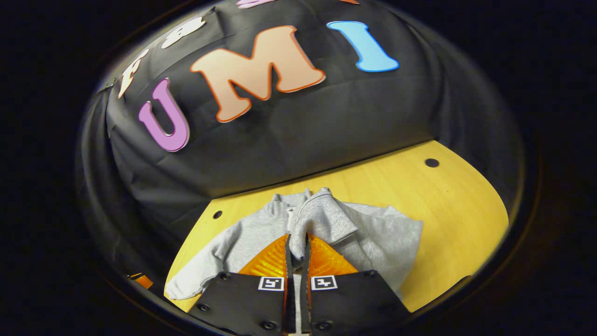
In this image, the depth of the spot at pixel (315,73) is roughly 37.2 cm.
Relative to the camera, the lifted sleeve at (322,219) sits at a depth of 15.6 cm.
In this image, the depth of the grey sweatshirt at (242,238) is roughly 38.4 cm.
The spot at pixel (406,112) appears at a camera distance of 43.5 cm.
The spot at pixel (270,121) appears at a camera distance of 45.3 cm.
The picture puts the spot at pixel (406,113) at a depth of 43.9 cm.
